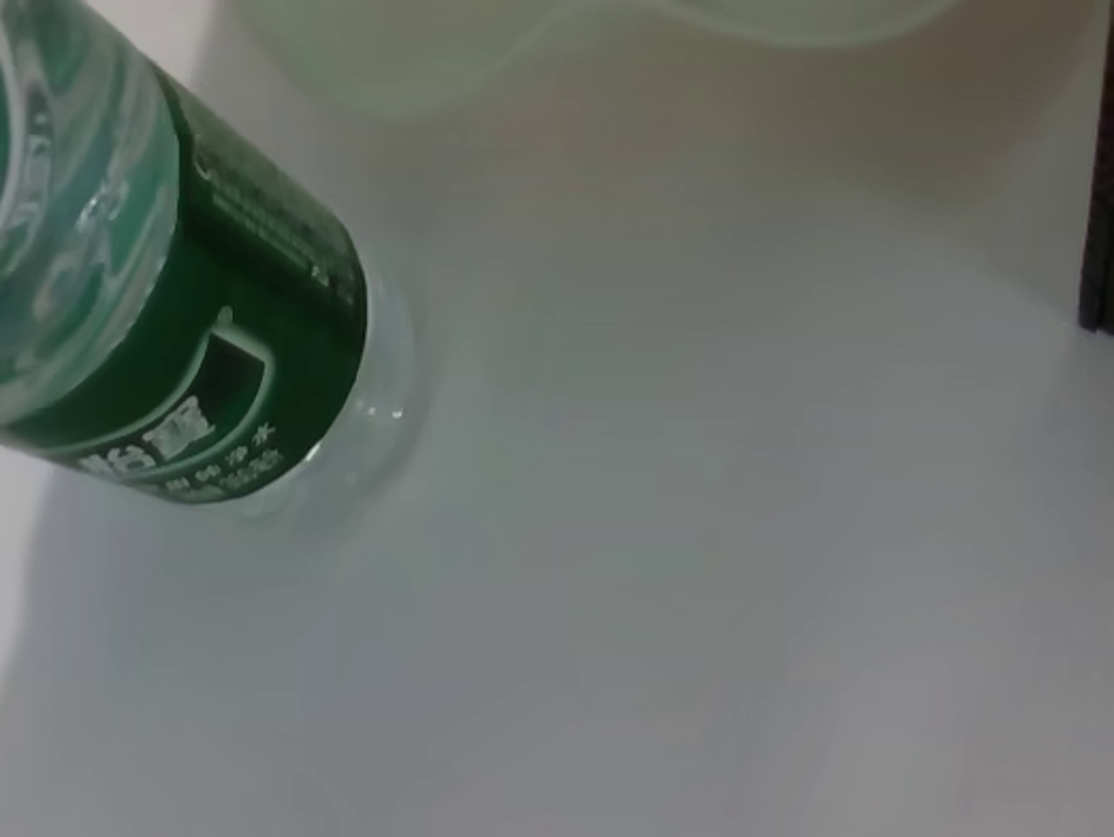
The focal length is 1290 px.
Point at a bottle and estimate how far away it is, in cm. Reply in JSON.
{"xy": [16, 244], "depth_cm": 14.9}
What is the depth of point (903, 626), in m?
0.20
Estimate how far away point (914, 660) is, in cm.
19.7
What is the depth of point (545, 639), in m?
0.22
